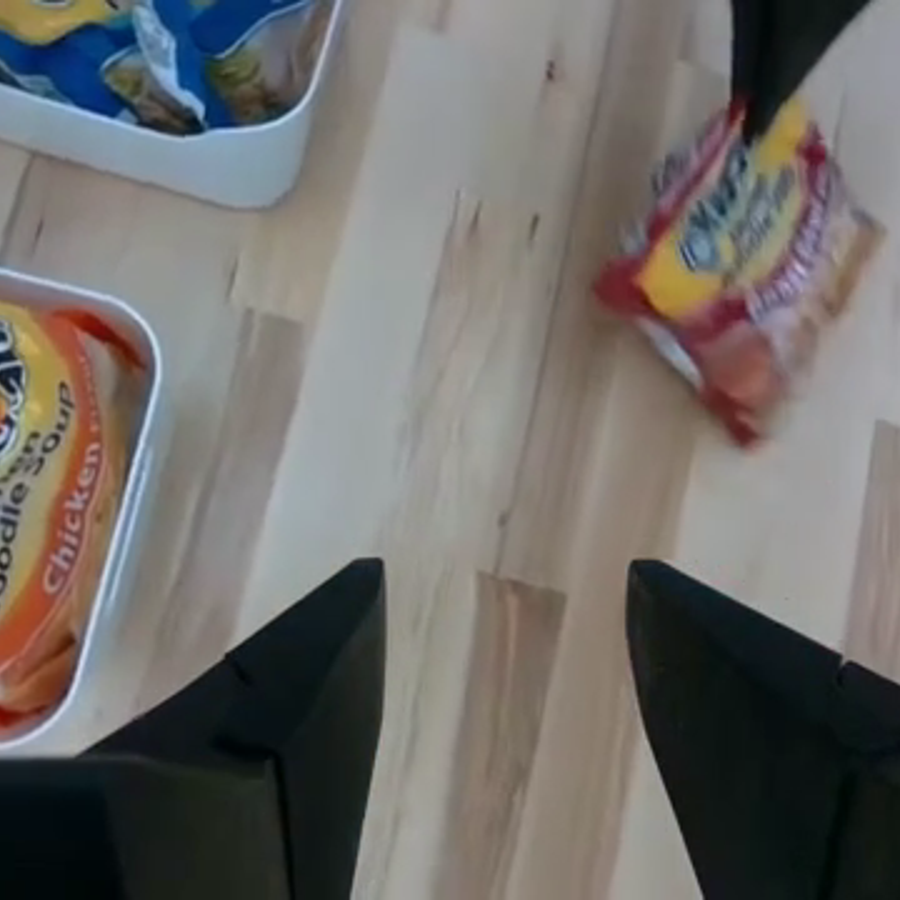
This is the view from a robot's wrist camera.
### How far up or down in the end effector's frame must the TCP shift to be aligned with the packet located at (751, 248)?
23 mm up

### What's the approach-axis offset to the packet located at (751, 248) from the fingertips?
247 mm

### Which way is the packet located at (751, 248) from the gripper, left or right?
right

